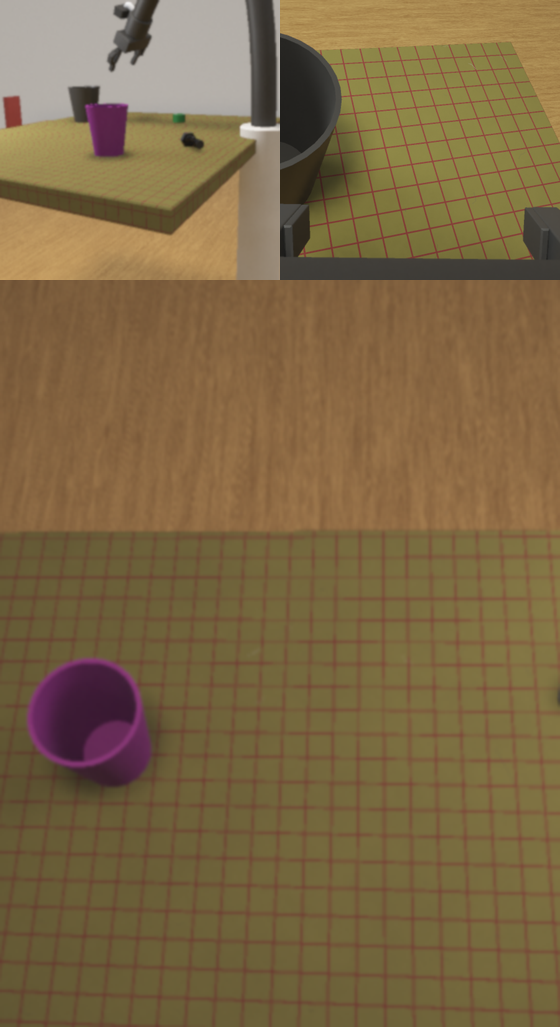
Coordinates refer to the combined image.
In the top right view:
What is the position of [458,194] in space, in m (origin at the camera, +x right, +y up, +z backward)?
(0.029, -0.042, -0.308)

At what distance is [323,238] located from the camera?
0.882 ft

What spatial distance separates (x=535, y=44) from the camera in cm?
153.5

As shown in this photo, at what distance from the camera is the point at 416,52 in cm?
37.3

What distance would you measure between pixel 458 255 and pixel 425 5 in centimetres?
135.7

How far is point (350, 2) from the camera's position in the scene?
4.695 ft

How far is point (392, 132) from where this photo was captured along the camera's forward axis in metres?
0.323

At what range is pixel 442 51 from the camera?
0.382 metres

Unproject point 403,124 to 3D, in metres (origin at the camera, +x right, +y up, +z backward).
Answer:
(-0.014, 0.013, -0.329)

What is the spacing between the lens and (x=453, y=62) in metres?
0.377

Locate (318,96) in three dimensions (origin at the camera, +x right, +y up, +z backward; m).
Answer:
(-0.059, 0.026, -0.238)

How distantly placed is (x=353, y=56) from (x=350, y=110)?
5.6 centimetres

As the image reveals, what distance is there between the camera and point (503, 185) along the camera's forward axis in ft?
1.053

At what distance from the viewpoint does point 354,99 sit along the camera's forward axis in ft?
1.086

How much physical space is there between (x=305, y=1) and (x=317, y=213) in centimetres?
126.6
